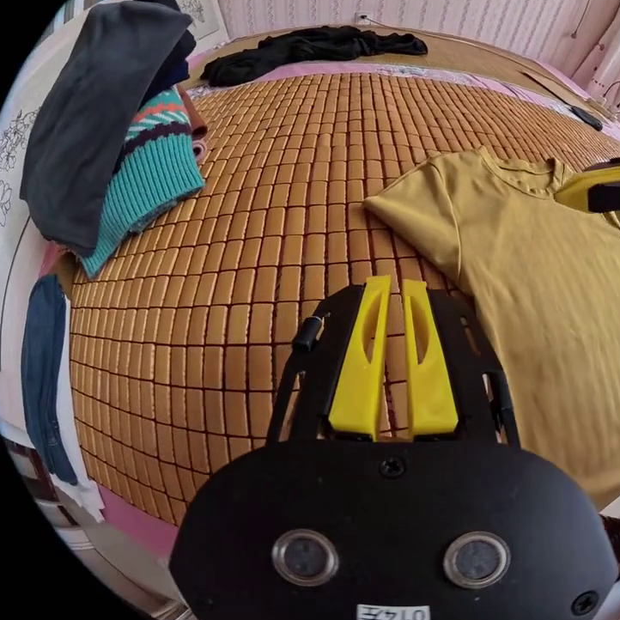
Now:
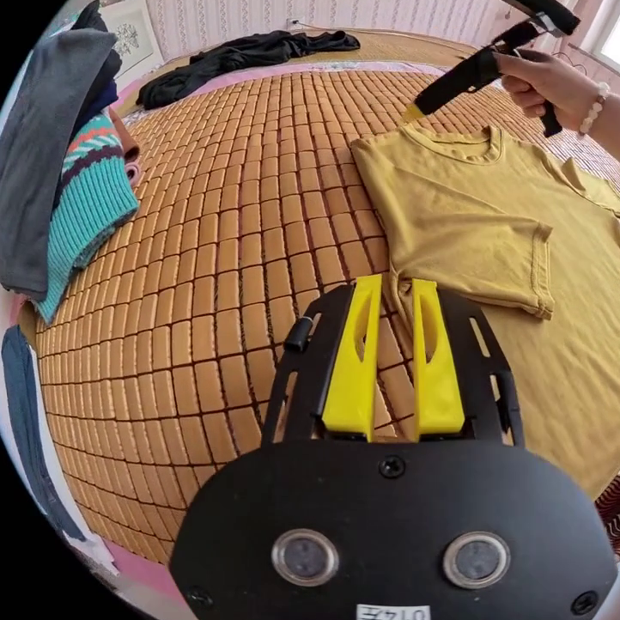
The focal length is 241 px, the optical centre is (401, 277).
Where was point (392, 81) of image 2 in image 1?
[457, 94]
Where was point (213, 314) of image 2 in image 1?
[273, 303]
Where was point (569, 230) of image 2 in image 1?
[608, 273]
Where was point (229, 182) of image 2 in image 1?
[298, 179]
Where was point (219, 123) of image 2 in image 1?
[288, 115]
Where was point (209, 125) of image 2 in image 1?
[278, 116]
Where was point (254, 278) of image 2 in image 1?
[316, 276]
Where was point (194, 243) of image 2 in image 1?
[259, 232]
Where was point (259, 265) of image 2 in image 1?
[322, 265]
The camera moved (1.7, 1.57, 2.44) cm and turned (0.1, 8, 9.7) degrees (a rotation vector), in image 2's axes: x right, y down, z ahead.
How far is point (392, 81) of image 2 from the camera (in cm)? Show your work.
Match in image 1: (457, 94)
Lens distortion: too large to triangulate
Depth by eye: about 48.7 cm
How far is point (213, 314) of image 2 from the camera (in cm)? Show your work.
Match in image 1: (273, 303)
Lens distortion: too large to triangulate
Depth by eye: about 17.2 cm
